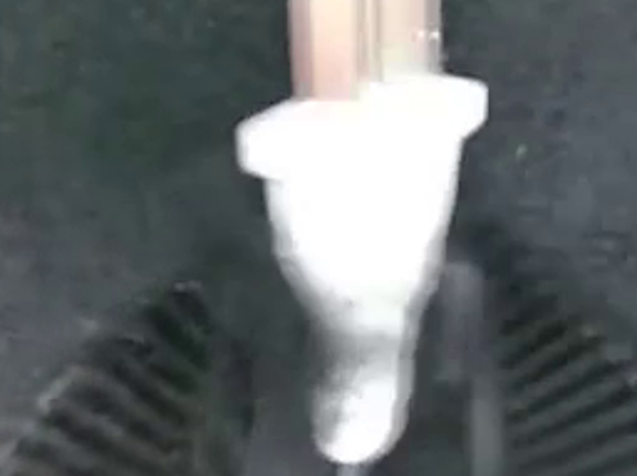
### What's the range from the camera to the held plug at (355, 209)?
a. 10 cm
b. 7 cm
a

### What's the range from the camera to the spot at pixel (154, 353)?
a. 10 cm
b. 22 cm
a

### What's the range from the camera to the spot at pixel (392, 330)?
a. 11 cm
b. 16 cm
a

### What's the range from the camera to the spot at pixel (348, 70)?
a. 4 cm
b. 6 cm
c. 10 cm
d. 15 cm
c

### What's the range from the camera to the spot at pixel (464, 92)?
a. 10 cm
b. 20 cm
a

